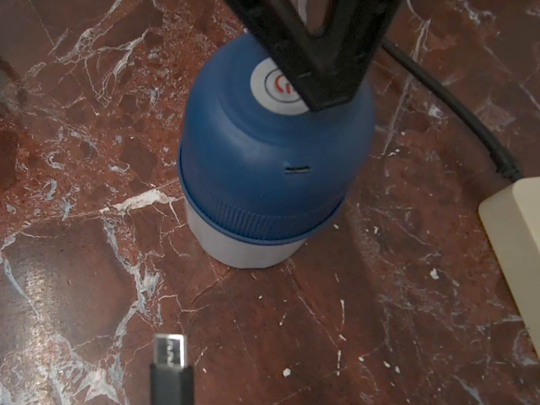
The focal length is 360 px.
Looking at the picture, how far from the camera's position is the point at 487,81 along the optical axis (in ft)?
1.15

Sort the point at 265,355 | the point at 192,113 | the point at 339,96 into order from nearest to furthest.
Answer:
the point at 339,96 < the point at 192,113 < the point at 265,355

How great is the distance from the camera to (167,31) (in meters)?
0.32

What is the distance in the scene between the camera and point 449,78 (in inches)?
13.65

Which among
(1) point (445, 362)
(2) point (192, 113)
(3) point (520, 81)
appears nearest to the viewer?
(2) point (192, 113)

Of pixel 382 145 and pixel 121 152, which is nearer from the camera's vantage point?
pixel 121 152

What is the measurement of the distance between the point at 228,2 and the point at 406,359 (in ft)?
0.71

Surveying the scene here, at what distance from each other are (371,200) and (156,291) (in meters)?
0.16

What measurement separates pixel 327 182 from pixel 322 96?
36mm

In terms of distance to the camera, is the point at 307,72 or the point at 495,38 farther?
the point at 495,38

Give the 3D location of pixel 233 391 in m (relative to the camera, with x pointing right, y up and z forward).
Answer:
(-0.022, -0.104, 0.211)

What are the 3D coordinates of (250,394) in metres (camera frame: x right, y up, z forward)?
(-0.012, -0.106, 0.213)

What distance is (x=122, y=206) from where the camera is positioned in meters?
0.24

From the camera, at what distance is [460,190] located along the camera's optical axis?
302mm

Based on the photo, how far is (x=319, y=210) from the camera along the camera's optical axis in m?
0.18

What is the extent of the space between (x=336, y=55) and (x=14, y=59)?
0.958 ft

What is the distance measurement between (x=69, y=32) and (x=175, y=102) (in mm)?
123

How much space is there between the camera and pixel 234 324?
0.747 ft

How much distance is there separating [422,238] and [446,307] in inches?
1.70

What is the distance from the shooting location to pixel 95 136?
264 millimetres

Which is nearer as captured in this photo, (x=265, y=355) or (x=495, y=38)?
(x=265, y=355)

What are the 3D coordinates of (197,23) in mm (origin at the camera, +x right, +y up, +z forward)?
(-67, 148, 331)

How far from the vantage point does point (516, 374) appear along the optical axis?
253mm
